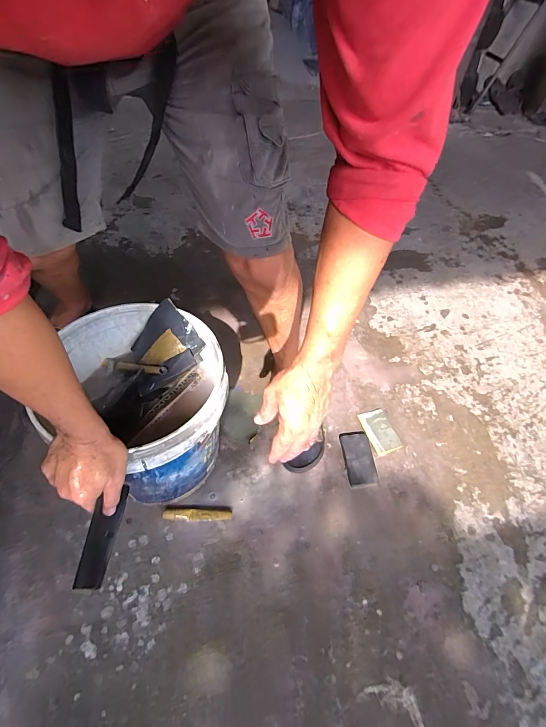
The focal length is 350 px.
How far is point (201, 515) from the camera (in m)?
0.726
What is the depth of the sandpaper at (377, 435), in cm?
89.5
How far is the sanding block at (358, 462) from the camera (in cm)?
83.6
